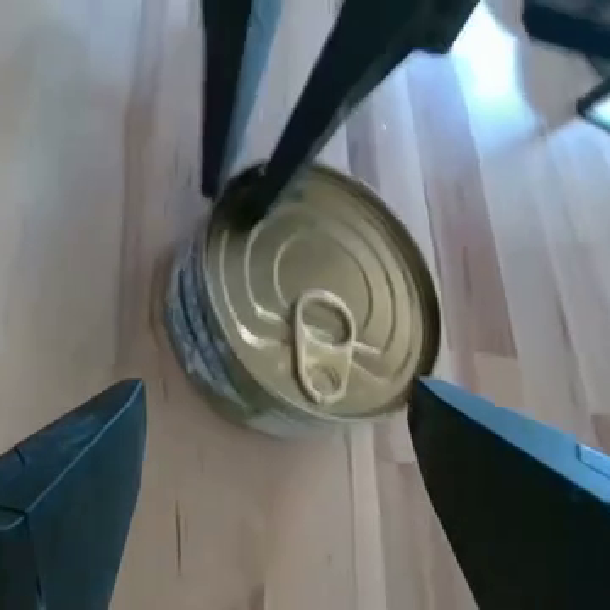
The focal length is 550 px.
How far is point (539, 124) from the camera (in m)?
0.34
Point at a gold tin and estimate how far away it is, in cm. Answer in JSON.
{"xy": [300, 310], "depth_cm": 16.2}
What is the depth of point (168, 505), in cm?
15.1
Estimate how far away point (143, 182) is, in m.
0.18
